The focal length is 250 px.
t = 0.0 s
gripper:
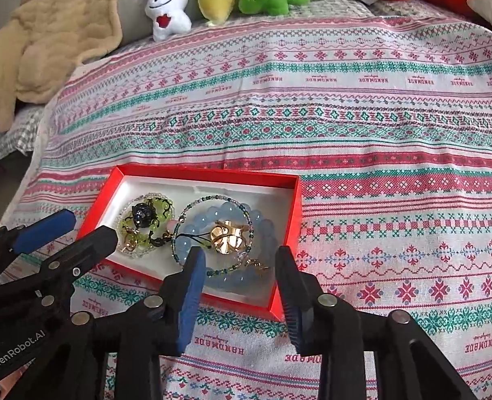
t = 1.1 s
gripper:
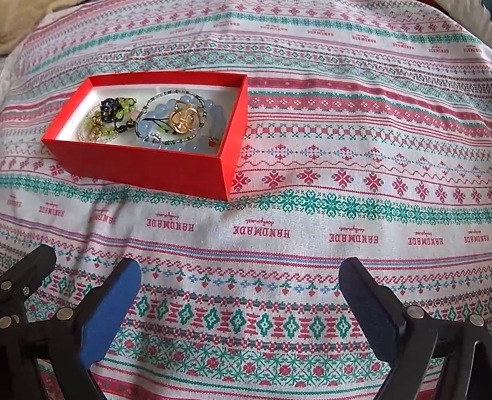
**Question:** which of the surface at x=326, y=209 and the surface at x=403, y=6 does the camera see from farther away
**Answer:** The surface at x=403, y=6

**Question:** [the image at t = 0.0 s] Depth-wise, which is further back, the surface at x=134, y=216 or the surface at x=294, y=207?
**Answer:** The surface at x=134, y=216

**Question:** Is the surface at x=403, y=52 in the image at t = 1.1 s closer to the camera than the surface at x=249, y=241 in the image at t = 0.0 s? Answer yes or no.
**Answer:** No

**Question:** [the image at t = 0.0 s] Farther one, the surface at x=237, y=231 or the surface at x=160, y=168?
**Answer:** The surface at x=160, y=168

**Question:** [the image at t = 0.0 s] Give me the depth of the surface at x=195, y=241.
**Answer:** 7.1 in

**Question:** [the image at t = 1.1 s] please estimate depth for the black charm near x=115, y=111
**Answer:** 7.7 in

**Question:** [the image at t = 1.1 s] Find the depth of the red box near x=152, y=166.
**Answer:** 6.9 in

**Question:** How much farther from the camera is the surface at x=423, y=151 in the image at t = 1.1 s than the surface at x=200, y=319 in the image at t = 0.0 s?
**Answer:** 1.3 in

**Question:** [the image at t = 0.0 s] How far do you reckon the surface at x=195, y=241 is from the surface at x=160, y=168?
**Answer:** 3.0 in

